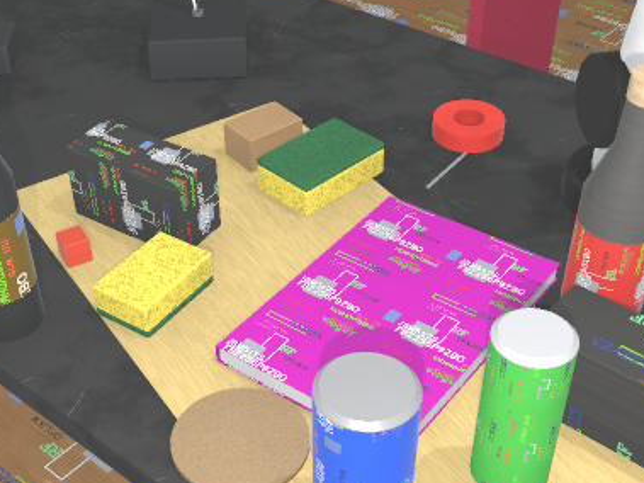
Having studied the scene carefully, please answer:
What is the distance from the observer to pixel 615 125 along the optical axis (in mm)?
867

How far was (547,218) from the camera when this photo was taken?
0.950 m

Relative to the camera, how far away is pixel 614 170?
2.343ft

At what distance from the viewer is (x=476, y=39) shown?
7.642 feet

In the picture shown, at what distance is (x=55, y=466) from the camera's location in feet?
6.087

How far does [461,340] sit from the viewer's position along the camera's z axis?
2.607ft

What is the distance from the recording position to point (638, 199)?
2.338 feet

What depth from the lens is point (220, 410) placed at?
752 mm

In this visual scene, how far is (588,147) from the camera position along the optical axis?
979 mm

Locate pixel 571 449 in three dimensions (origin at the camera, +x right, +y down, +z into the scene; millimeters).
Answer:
(177, 148, 731)
